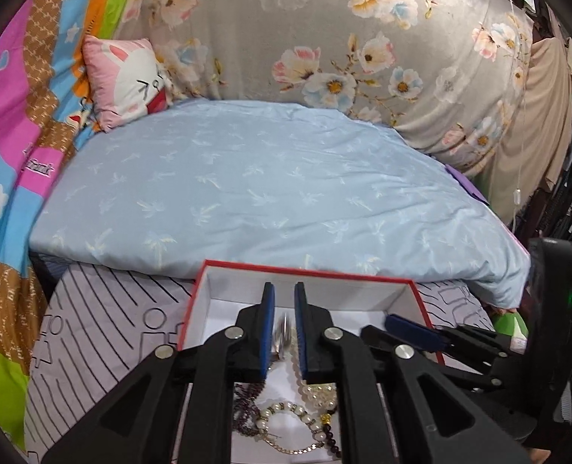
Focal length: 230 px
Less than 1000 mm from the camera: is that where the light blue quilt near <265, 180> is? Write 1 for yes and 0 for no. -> 1
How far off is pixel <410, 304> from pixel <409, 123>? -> 982 mm.
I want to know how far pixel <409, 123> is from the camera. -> 878 mm.
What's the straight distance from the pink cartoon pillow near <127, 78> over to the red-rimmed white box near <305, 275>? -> 772 mm.
